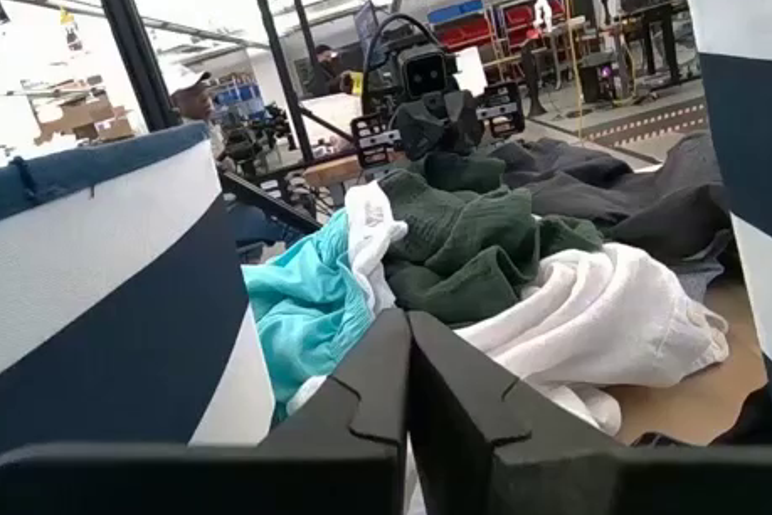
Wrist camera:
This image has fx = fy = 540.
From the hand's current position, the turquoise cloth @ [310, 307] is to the left.
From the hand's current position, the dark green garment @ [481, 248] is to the right.
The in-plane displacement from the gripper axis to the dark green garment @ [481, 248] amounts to 9.2 cm right and 9.9 cm down.
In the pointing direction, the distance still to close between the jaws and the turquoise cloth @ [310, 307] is 32.3 cm.
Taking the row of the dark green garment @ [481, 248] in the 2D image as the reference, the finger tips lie below it.
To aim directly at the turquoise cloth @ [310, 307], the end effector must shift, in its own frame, down.
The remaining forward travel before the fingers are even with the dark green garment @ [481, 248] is 32.0 cm.
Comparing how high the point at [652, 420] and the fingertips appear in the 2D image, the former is lower.
